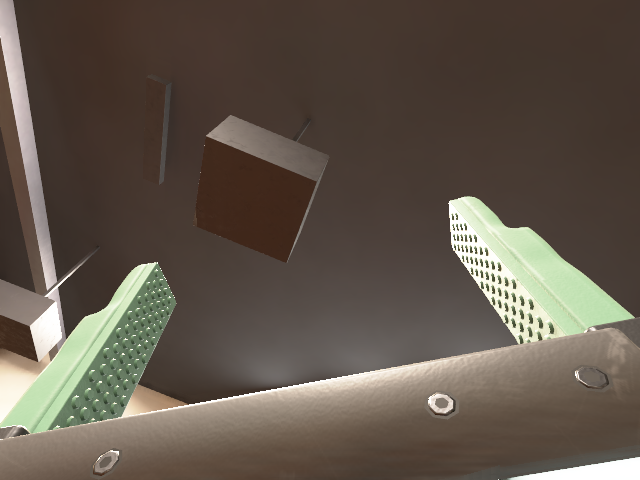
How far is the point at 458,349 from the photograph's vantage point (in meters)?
3.217

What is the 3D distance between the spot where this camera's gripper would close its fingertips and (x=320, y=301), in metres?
3.130

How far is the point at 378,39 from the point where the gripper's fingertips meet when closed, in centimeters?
215.9

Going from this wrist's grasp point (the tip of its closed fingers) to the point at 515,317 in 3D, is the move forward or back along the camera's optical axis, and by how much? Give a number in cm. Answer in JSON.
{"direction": "back", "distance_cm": 4.9}

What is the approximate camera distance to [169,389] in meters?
4.669

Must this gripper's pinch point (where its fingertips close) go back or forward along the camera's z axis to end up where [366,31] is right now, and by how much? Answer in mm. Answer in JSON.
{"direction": "forward", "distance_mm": 1865}

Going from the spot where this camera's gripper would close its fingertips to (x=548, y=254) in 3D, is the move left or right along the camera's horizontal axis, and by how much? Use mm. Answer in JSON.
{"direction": "right", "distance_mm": 65}

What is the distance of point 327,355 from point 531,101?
8.493ft

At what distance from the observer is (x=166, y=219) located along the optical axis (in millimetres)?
3085

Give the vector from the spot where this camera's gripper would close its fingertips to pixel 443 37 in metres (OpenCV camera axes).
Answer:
(0.614, -1.002, 1.806)

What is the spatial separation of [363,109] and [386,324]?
1753mm

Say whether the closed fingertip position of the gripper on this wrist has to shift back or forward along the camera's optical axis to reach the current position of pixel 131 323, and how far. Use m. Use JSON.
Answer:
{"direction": "back", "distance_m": 0.026}

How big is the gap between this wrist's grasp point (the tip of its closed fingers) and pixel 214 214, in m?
1.575

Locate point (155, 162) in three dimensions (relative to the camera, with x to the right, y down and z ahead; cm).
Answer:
(-106.0, -50.0, 256.5)

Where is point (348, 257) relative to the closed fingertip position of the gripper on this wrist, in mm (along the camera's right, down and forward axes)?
(214, 122, 2755)

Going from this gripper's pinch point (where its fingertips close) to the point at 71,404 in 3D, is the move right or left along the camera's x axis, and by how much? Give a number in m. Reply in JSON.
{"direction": "left", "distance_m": 0.054}

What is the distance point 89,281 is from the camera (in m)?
3.774

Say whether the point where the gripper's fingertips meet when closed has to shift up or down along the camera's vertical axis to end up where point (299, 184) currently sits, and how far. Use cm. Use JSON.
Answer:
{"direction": "up", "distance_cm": 21.3}

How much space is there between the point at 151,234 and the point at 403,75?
2.276 metres

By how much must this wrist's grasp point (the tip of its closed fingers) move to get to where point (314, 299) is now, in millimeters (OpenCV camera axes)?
(-39, 480, 3092)
